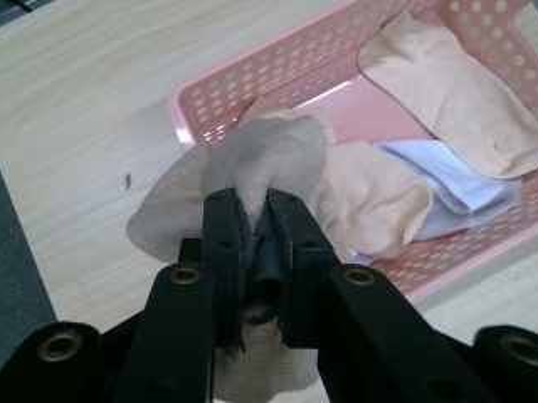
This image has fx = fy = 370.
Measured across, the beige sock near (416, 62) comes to 0.079 m.
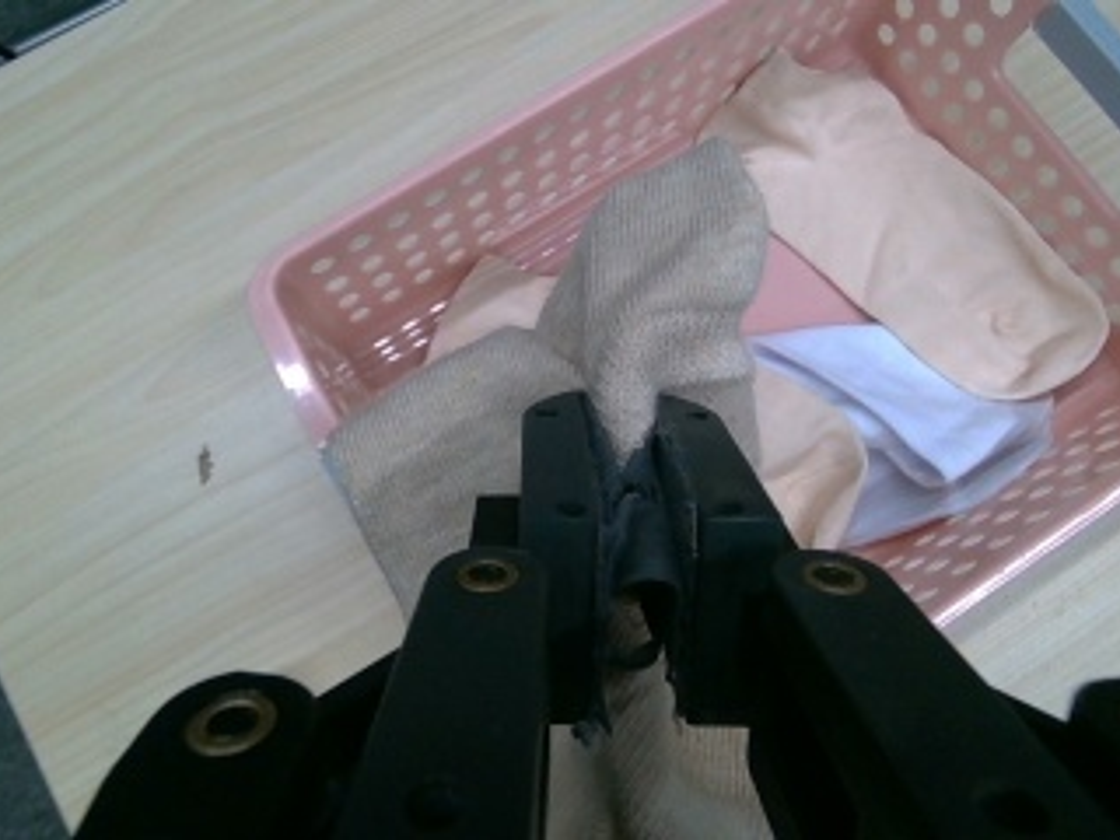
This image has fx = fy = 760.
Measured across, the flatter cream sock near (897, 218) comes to 0.078 m.
